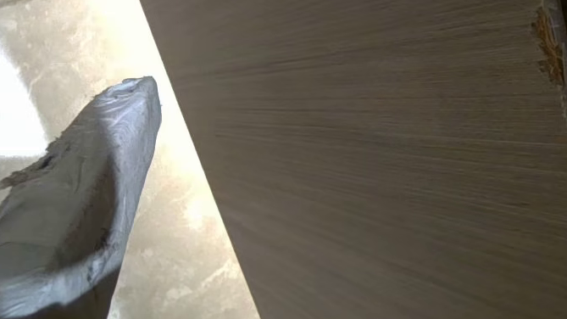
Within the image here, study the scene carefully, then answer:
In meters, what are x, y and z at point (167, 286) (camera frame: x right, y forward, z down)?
(-0.112, 0.554, 0.123)

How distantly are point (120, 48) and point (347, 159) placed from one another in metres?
0.391

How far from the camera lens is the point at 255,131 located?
0.774 feet

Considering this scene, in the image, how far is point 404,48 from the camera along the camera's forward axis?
0.442 feet

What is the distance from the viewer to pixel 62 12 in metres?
0.494

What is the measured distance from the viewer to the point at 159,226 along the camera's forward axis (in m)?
0.546

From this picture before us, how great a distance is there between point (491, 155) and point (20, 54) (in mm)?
458

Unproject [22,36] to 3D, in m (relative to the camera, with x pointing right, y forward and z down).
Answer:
(-0.222, 0.483, -0.105)

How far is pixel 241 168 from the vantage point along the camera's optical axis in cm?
26.7

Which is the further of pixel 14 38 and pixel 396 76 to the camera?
pixel 14 38

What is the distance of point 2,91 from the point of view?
1.574ft

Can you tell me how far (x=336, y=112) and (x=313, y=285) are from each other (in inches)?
4.15

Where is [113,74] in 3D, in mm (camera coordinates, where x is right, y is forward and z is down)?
(-155, 517, -79)

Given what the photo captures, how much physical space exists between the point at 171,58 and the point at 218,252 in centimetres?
31.7

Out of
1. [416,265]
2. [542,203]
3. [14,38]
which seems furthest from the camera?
[14,38]

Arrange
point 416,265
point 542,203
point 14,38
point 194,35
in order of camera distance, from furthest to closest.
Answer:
point 14,38 → point 194,35 → point 416,265 → point 542,203

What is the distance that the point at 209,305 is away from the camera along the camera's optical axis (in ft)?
1.885

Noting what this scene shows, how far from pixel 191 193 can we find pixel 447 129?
17.56 inches

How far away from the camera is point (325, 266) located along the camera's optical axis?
23.2 centimetres

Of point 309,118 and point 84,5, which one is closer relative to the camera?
point 309,118

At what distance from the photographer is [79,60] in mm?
503

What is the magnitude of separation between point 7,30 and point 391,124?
43.0 centimetres

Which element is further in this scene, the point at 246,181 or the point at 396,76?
the point at 246,181
